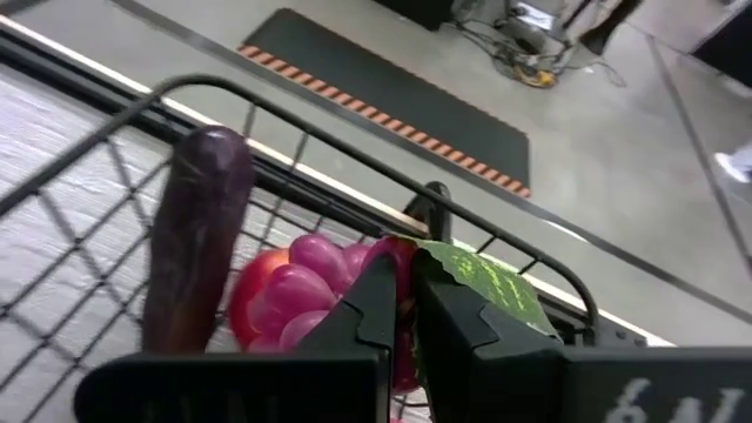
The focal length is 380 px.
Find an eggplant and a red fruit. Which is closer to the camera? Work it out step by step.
Eggplant: pixel (200, 216), depth ≈ 16.0 cm
Red fruit: pixel (254, 276), depth ≈ 18.3 cm
Comparison: 16.0 < 18.3
Closer to the camera: eggplant
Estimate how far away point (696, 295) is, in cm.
182.6
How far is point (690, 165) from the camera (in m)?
2.610
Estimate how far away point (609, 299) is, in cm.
160.2
